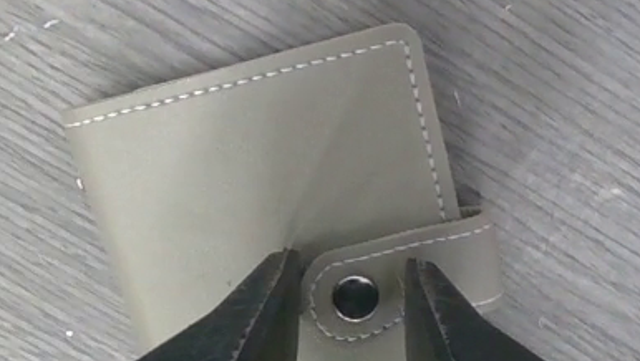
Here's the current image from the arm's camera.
pixel (441, 231) depth (from camera) (centimeters) ... 15
pixel (274, 216) depth estimate (centimeters) ... 15
range to pixel (83, 0) (centimeters) ... 16
pixel (416, 270) vs pixel (494, 105) nearer ... pixel (416, 270)
3D dist pixel (274, 216) to pixel (83, 0) (centimeters) ... 6
camera-to-pixel (481, 134) distance (centimeters) ... 16
dist pixel (481, 134) to pixel (259, 86) (centimeters) ... 5
pixel (259, 86) distance from viewpoint (centimeters) ... 15
